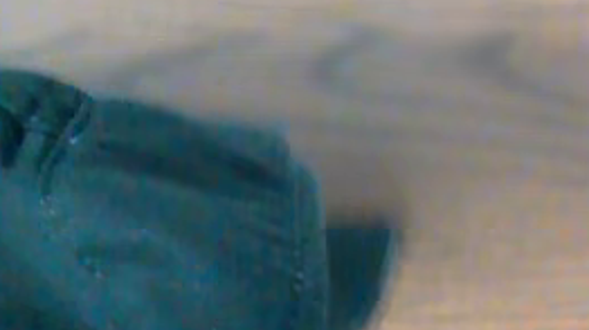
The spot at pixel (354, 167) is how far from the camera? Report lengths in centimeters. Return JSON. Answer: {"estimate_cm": 43.2}
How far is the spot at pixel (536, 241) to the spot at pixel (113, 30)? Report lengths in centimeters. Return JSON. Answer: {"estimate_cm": 30.0}
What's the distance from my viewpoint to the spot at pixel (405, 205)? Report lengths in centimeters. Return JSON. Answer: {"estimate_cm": 41.8}
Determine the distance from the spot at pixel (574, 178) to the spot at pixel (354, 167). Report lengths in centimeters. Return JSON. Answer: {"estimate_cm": 11.8}
